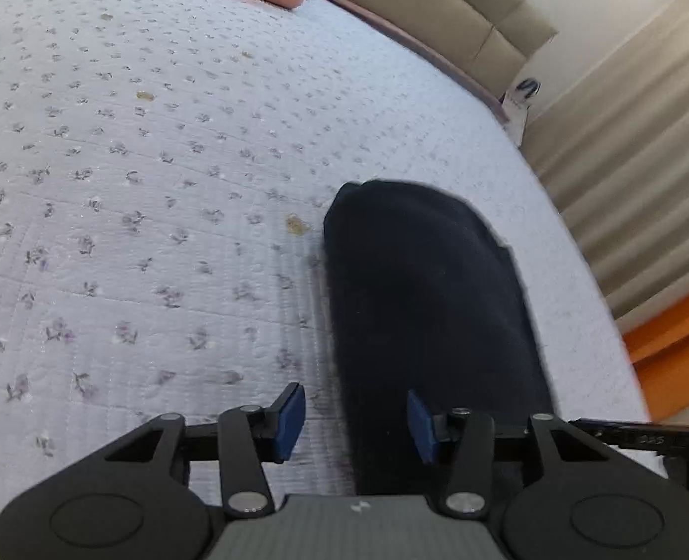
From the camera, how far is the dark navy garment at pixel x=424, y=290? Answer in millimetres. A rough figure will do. 248
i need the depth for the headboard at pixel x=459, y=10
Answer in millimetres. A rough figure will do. 1170
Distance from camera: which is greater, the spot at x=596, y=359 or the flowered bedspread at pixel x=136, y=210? spot at x=596, y=359
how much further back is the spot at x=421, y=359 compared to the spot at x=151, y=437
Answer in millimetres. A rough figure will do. 134
